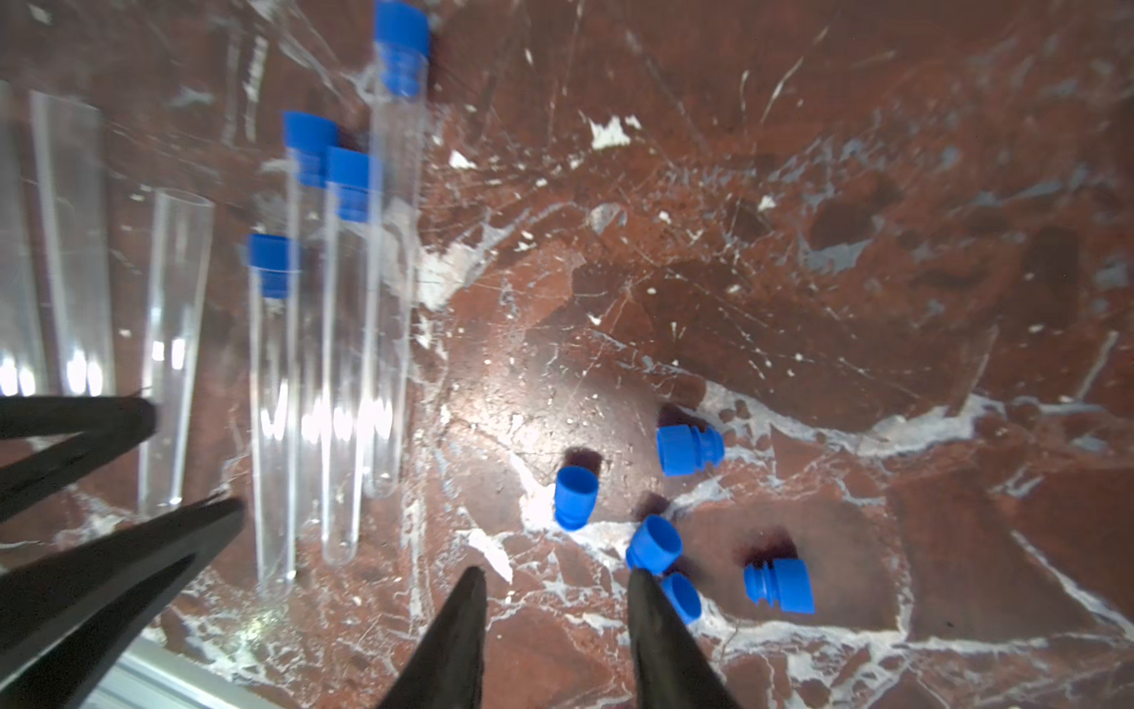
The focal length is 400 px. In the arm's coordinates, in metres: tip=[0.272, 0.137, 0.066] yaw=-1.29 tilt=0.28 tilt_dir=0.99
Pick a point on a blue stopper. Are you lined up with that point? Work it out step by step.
Blue stopper: at (576, 483)
Going straight down, the gripper lands at: (584, 463)
Offset right in the picture ~ -0.001 m
Offset up in the picture ~ -0.005 m
Picture right, in the arm's axes = (cos(yaw), sin(yaw)) = (cos(-1.29), sin(-1.29)) = (0.277, -0.961)
Picture up, in the arm's axes = (-sin(yaw), cos(yaw)) = (0.961, 0.277)
Move = offset right * picture right + offset up * picture up = -0.001 * (0.277, -0.961) + (-0.005) * (0.961, 0.277) = (-0.005, 0.000) m
New position = tip + move = (0.272, 0.137) + (-0.005, 0.000) = (0.267, 0.137) m
Length of the move = sqrt((-0.005)**2 + 0.000**2) = 0.005 m
Lined up (within 0.02 m)? 0.005 < 0.02, so yes
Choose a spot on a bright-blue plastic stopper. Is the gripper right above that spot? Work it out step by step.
Bright-blue plastic stopper: at (691, 449)
Going straight down, the gripper lands at: (584, 463)
Offset right in the picture ~ 0.036 m
Offset up in the picture ~ 0.014 m
Picture right, in the arm's axes = (cos(yaw), sin(yaw)) = (cos(-1.29), sin(-1.29)) = (0.277, -0.961)
Picture up, in the arm's axes = (-sin(yaw), cos(yaw)) = (0.961, 0.277)
Move = offset right * picture right + offset up * picture up = 0.036 * (0.277, -0.961) + 0.014 * (0.961, 0.277) = (0.023, -0.031) m
New position = tip + move = (0.272, 0.137) + (0.023, -0.031) = (0.295, 0.106) m
Length of the move = sqrt(0.023**2 + (-0.031)**2) = 0.039 m
Lined up (within 0.02 m)? 0.039 >= 0.02, so no
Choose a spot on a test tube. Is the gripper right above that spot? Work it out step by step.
Test tube: at (183, 212)
Going straight down, the gripper lands at: (584, 463)
Offset right in the picture ~ -0.162 m
Offset up in the picture ~ 0.084 m
Picture right, in the arm's axes = (cos(yaw), sin(yaw)) = (cos(-1.29), sin(-1.29)) = (0.277, -0.961)
Picture up, in the arm's axes = (-sin(yaw), cos(yaw)) = (0.961, 0.277)
Move = offset right * picture right + offset up * picture up = -0.162 * (0.277, -0.961) + 0.084 * (0.961, 0.277) = (0.036, 0.179) m
New position = tip + move = (0.272, 0.137) + (0.036, 0.179) = (0.308, 0.316) m
Length of the move = sqrt(0.036**2 + 0.179**2) = 0.183 m
Lined up (within 0.02 m)? 0.183 >= 0.02, so no
